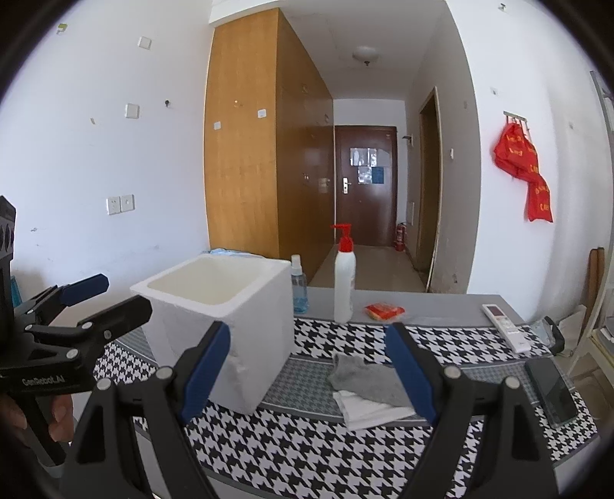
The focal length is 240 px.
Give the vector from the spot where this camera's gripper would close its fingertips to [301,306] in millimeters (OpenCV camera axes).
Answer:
(-14, 64, 390)

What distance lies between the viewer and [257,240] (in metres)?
1.621

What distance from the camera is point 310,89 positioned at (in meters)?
1.988

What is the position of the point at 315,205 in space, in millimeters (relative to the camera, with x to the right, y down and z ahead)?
(84, -613, 2524)

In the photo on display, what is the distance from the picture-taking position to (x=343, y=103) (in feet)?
10.784

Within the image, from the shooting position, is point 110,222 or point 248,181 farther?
point 248,181

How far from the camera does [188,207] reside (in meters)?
1.454

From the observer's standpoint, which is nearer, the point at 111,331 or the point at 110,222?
the point at 111,331

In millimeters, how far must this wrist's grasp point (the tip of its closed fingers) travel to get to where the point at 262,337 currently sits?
167

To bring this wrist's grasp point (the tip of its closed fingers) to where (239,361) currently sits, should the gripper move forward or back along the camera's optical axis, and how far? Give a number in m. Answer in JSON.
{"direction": "forward", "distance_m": 0.098}

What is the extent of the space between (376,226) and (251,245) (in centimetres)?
270.1

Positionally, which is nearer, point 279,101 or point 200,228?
point 279,101

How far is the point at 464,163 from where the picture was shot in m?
1.237

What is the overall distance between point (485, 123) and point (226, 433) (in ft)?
5.482

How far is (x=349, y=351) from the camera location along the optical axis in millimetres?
386

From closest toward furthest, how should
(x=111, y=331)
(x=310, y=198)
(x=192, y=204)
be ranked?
(x=111, y=331) < (x=192, y=204) < (x=310, y=198)

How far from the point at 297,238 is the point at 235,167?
80.8cm

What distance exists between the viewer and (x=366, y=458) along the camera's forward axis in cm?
18.9

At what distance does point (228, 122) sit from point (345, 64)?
6.020 ft

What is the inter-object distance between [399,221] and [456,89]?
2.706m

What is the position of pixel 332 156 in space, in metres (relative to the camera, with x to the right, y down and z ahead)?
(0.387, -1.646, 3.442)

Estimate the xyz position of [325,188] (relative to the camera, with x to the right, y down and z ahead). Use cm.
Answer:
(23.6, -97.8, 304.8)

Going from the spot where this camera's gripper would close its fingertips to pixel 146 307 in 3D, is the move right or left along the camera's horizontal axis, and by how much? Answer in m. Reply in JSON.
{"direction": "left", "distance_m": 0.103}

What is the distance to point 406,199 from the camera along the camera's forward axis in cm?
353.0

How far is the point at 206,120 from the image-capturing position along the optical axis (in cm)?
141.6

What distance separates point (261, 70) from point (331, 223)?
102.63 inches

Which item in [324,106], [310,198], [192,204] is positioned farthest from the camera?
[324,106]
